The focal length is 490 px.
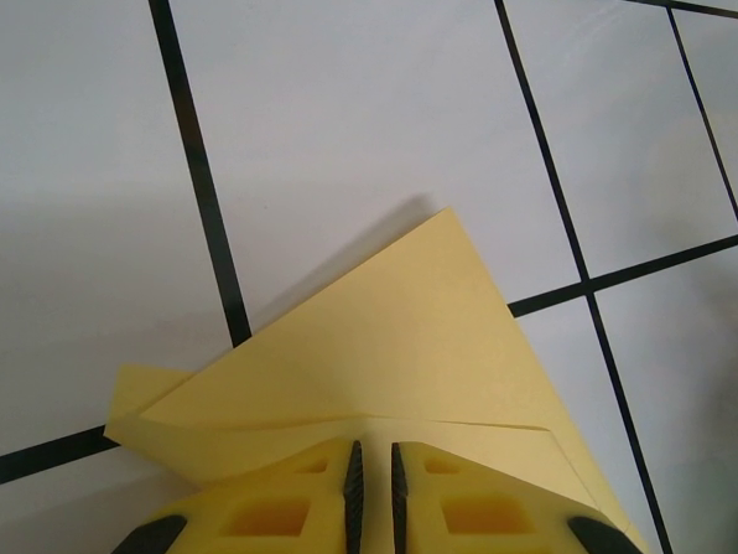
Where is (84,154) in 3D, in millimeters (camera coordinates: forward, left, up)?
(87, 50, 22)

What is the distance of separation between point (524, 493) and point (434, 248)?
61 mm

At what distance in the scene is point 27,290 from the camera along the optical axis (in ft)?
0.257

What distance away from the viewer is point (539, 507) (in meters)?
0.066

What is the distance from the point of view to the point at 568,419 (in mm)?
126

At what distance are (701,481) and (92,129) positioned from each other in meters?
0.186

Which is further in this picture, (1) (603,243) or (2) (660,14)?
(2) (660,14)

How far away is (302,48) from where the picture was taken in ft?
0.370

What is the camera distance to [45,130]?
0.277 feet

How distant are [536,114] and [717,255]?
0.307ft

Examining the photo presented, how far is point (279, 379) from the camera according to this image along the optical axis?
94 mm

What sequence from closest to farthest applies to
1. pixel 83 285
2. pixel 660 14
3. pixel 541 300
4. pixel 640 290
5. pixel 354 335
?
pixel 83 285 < pixel 354 335 < pixel 541 300 < pixel 640 290 < pixel 660 14

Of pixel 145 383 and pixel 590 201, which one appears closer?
pixel 145 383

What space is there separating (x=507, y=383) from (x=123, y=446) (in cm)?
8.4

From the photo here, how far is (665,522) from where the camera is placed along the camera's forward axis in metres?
0.136

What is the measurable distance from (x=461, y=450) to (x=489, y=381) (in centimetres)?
1.8

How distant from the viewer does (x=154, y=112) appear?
94 millimetres

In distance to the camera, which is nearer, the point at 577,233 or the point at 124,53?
the point at 124,53

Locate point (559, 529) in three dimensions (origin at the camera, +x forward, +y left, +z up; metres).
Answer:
(0.061, -0.024, -0.032)

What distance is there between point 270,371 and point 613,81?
15.5cm

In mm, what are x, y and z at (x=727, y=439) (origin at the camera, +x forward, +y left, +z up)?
(158, -118, -53)

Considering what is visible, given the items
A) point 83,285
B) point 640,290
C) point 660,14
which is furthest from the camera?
point 660,14

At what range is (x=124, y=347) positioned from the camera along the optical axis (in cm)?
8.3
